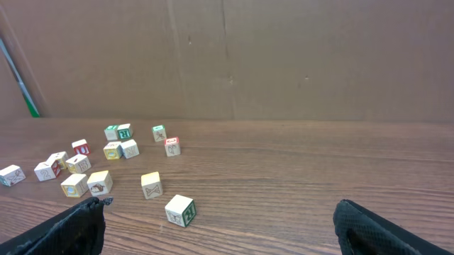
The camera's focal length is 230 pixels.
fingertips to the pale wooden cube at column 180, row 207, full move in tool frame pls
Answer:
0.063 m to the left, 0.164 m down and 0.171 m forward
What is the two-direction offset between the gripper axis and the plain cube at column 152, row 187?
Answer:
0.122 m to the left and 0.179 m down
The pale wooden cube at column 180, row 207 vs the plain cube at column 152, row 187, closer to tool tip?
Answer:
The pale wooden cube
